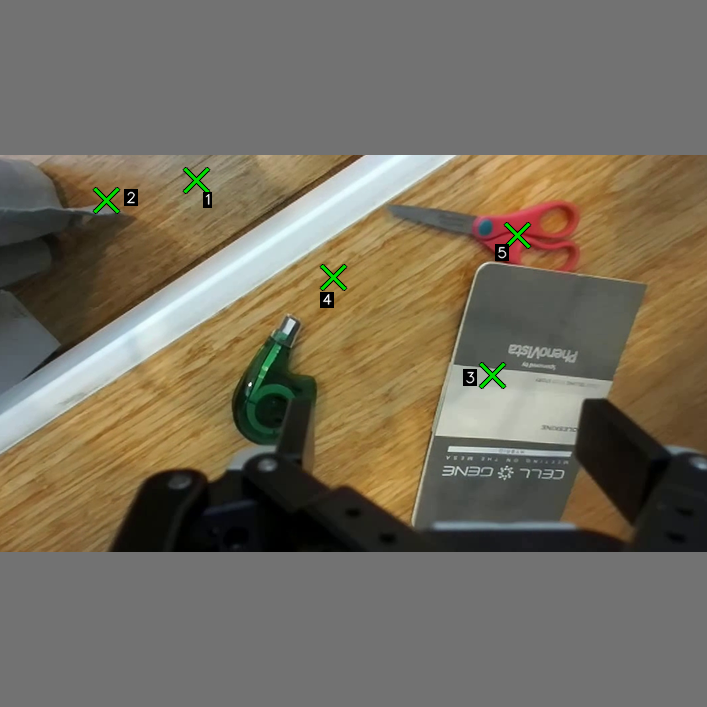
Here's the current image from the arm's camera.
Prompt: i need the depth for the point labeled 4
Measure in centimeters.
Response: 30.2 centimetres.

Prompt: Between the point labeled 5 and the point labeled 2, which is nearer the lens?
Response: The point labeled 5.

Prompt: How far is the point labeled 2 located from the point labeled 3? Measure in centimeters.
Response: 87.8 centimetres.

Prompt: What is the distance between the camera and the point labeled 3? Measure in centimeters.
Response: 33.7 centimetres.

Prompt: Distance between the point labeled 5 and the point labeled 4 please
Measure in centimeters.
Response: 11.9 centimetres.

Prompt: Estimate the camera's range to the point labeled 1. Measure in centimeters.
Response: 95.5 centimetres.

